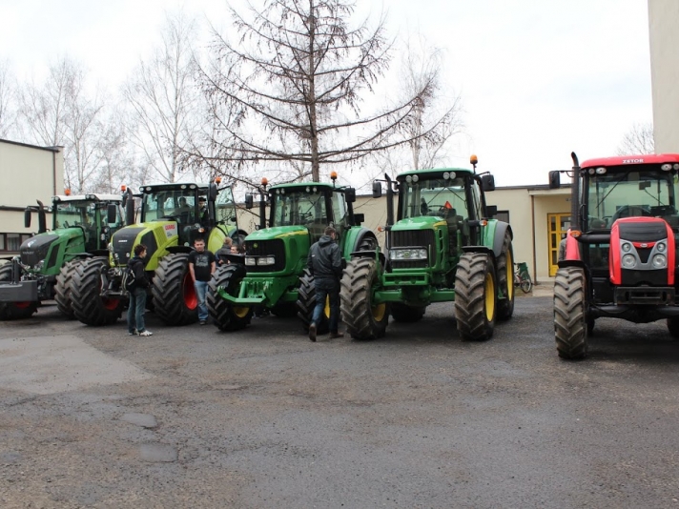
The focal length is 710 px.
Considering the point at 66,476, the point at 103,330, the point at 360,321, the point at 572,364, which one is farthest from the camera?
the point at 103,330

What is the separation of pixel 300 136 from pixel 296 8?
336 cm

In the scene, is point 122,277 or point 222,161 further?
point 222,161

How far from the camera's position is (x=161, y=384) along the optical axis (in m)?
7.99

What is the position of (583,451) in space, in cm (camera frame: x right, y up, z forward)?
(179, -145, 516)

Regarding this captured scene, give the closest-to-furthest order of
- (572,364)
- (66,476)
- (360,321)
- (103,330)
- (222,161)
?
(66,476) → (572,364) → (360,321) → (103,330) → (222,161)

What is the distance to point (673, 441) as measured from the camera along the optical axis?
531cm

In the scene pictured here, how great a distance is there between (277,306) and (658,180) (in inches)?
264

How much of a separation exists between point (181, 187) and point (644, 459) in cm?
1170

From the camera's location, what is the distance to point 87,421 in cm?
637

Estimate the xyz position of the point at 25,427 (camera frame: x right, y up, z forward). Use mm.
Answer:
(-2738, -1508, 6194)

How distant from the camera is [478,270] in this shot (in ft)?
32.7

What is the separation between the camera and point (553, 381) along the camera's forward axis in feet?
24.5

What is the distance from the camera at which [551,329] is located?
37.8 ft

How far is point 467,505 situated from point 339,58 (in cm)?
1607

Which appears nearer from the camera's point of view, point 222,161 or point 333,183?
point 333,183

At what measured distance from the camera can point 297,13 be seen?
61.2 feet

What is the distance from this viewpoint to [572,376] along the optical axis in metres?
7.67

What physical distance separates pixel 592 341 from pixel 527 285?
965cm

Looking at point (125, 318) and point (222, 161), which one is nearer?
point (125, 318)

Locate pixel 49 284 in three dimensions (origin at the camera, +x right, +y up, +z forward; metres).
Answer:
(-6.28, -0.65, 15.36)

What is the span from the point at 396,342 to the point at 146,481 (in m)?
6.19

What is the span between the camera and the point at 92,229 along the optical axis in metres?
16.8
